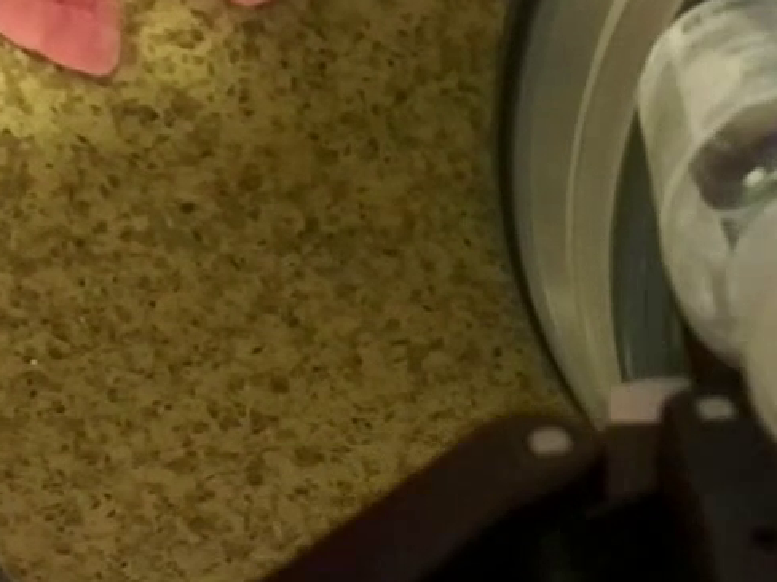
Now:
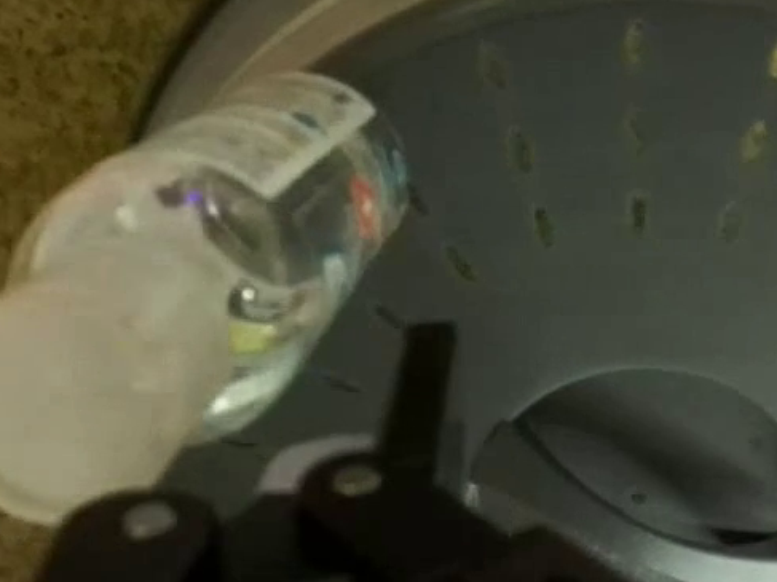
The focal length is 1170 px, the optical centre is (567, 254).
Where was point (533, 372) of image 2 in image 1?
out of view
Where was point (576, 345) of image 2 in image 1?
out of view
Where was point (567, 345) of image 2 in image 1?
out of view
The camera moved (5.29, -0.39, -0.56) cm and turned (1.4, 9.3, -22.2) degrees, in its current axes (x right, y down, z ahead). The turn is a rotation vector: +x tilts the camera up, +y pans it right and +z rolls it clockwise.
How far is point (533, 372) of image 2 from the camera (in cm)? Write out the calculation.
In image 1: out of view, so can't triangulate
Depth ≈ 21.5 cm
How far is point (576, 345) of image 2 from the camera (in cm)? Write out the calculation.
In image 1: out of view, so can't triangulate
Depth ≈ 21.3 cm
